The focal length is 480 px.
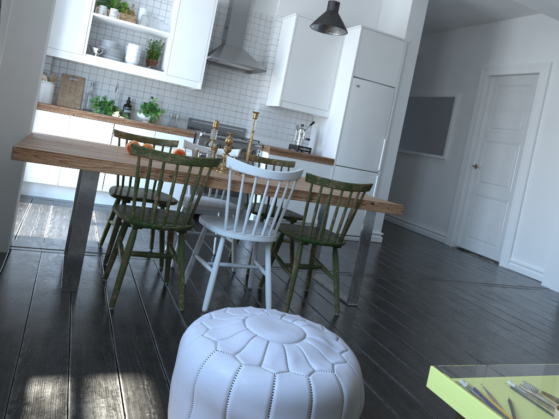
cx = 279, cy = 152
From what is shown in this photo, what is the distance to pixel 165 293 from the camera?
107 inches

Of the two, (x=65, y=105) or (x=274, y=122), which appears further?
(x=274, y=122)

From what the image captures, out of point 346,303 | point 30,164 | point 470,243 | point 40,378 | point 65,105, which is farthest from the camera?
point 470,243

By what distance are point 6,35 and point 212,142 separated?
4.32 ft

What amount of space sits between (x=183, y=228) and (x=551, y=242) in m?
4.24

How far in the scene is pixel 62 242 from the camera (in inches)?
129

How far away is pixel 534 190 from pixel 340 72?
2608 mm

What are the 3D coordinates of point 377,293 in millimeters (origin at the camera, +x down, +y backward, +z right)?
(1047, -3568, 727)

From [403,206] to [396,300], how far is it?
2.76 ft

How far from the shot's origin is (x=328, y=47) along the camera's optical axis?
5475 mm

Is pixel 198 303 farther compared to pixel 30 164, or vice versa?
pixel 30 164

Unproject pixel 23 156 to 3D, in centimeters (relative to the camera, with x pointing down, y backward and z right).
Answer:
(2, -219, -117)

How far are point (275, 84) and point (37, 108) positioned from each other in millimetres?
2464

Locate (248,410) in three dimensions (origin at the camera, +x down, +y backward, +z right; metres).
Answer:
(0.68, -1.27, -0.08)

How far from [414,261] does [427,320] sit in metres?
1.89

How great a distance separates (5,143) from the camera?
2804mm

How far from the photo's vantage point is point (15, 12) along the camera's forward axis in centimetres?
276

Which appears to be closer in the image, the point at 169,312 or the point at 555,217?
the point at 169,312

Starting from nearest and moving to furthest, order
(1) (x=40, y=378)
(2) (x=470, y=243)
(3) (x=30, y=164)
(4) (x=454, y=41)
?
(1) (x=40, y=378)
(3) (x=30, y=164)
(2) (x=470, y=243)
(4) (x=454, y=41)

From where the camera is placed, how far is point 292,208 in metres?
5.16

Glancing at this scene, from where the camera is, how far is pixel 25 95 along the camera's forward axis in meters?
2.82

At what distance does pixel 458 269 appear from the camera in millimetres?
5028

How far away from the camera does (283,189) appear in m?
2.72
